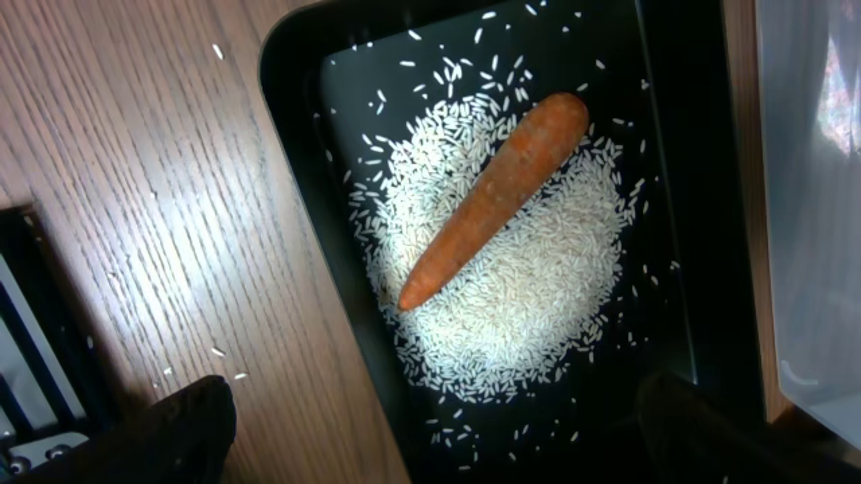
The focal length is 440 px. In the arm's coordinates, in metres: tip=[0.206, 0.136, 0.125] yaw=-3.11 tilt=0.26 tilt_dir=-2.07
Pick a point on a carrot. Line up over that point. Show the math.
Carrot: pixel (545, 136)
Spot straight below the gripper: (397, 248)
Gap right in the picture: about 0.065 m
Gap up in the picture: about 0.056 m
Picture right, in the arm's axes = (cos(yaw), sin(yaw)) = (cos(-3.11), sin(-3.11)) = (-1.000, -0.032)
Picture up, in the arm's axes = (-sin(yaw), cos(yaw)) = (0.032, -1.000)
Move = gap right * picture right + gap up * picture up = 0.065 * (-1.000, -0.032) + 0.056 * (0.032, -1.000) = (-0.063, -0.058) m
Target = tip + move = (0.206, 0.136) + (-0.063, -0.058) = (0.143, 0.078) m
Distance to move = sqrt((-0.063)^2 + (-0.058)^2) = 0.086 m
Lined up before moving (within 0.02 m)? 0.086 >= 0.02, so no
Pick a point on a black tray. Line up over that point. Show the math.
Black tray: pixel (655, 39)
Spot straight below the gripper: (397, 248)
Gap right in the picture: about 0.124 m
Gap up in the picture: about 0.102 m
Picture right, in the arm's axes = (cos(yaw), sin(yaw)) = (cos(-3.11), sin(-3.11)) = (-1.000, -0.032)
Picture up, in the arm's axes = (-sin(yaw), cos(yaw)) = (0.032, -1.000)
Move = gap right * picture right + gap up * picture up = 0.124 * (-1.000, -0.032) + 0.102 * (0.032, -1.000) = (-0.121, -0.106) m
Target = tip + move = (0.206, 0.136) + (-0.121, -0.106) = (0.085, 0.030) m
Distance to move = sqrt((-0.121)^2 + (-0.106)^2) = 0.161 m
Lined up before moving (within 0.02 m)? 0.161 >= 0.02, so no
